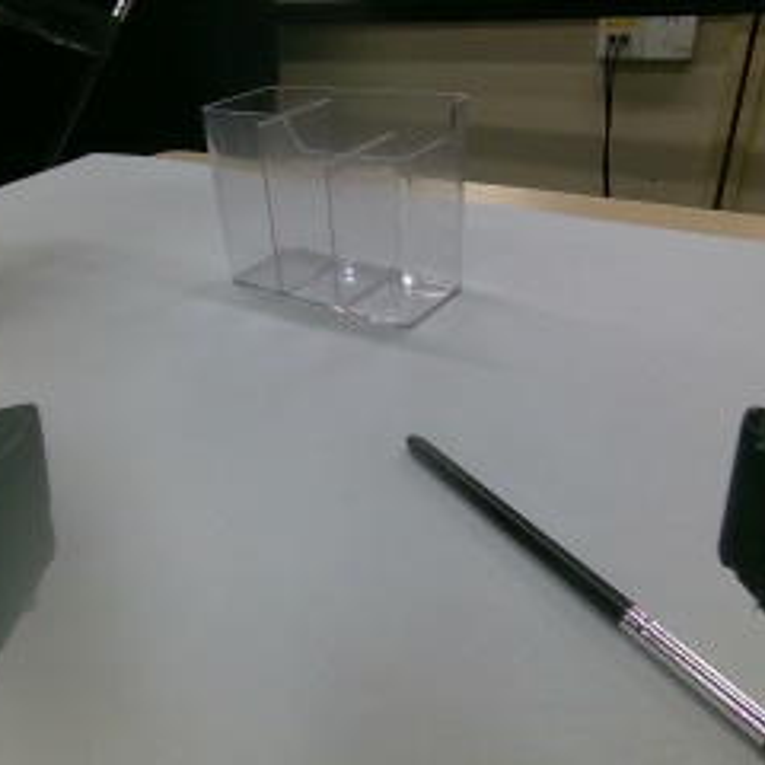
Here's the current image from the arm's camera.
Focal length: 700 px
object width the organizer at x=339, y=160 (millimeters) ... 130
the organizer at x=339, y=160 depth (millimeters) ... 319
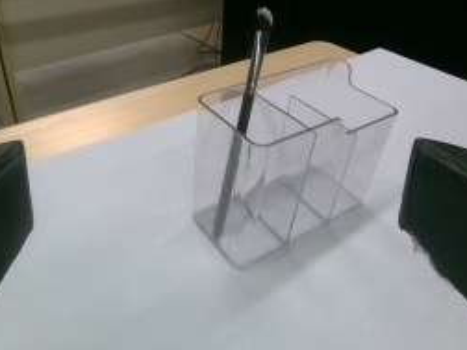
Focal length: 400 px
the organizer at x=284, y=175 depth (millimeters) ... 227
